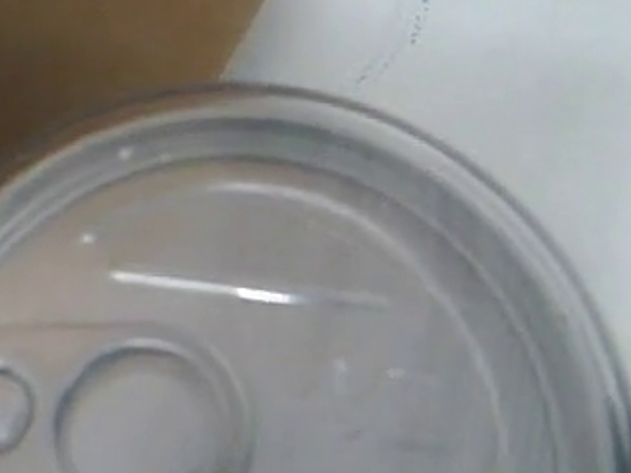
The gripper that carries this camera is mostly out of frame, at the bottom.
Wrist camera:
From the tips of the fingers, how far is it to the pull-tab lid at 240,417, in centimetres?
3.4

